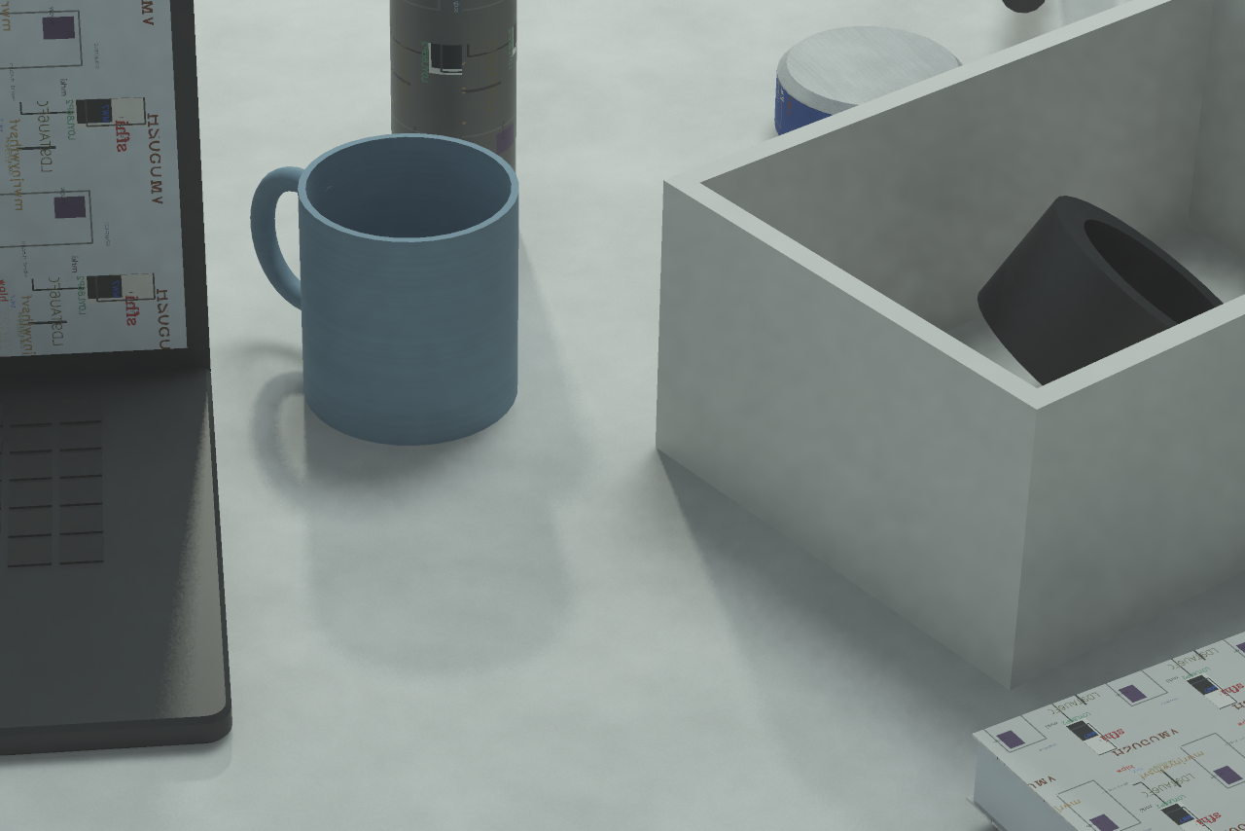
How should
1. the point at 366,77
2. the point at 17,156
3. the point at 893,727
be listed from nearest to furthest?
1. the point at 893,727
2. the point at 17,156
3. the point at 366,77

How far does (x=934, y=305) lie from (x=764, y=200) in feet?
0.414

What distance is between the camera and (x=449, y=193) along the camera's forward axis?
4.961 feet

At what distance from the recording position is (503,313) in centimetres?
147.5

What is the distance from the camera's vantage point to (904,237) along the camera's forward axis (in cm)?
151.2

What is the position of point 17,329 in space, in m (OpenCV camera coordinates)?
(-0.238, -0.034, 1.488)

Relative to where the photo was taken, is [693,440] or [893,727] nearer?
[893,727]

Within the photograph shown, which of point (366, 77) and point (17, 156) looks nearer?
point (17, 156)

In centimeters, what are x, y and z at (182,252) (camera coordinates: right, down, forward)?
(-17.3, -6.4, 148.4)

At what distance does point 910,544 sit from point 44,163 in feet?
1.211

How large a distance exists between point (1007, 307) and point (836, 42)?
297mm

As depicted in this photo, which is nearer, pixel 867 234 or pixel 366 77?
pixel 867 234

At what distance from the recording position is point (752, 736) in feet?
4.365

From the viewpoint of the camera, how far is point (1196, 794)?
4.085 ft

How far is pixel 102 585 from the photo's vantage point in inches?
54.26

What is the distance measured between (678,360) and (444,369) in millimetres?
92

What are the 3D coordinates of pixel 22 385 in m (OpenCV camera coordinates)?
(-0.237, -0.012, 1.490)

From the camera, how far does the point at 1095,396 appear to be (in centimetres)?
131.0

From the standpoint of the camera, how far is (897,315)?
1.341 m

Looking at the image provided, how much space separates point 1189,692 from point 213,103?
61.6 centimetres

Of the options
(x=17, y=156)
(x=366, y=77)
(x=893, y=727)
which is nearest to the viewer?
(x=893, y=727)

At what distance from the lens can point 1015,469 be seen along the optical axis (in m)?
1.311

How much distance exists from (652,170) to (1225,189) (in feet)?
0.827
